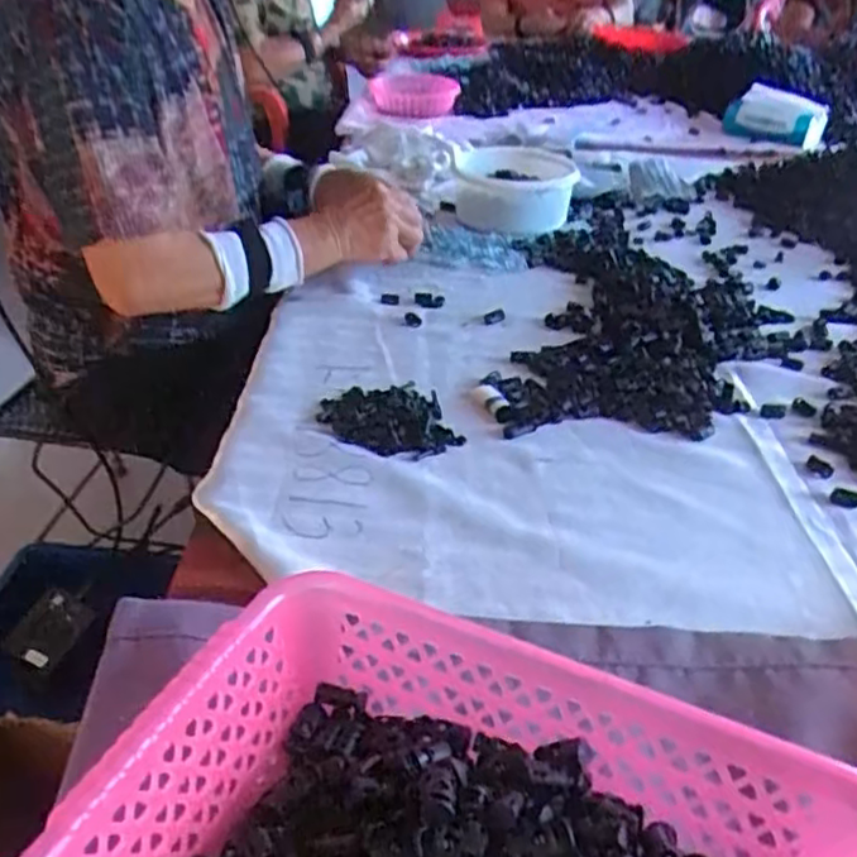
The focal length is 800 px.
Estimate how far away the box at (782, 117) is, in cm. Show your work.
Opposite edges: (729, 104), (823, 134)
Physical span ≈ 17.8 cm
Apparent span = √((823 − 729)² + (134 − 104)²) = 99 px
Depth = focal length × physical span ÷ apparent span = 800 × 17.8 ÷ 99 = 143.8 cm
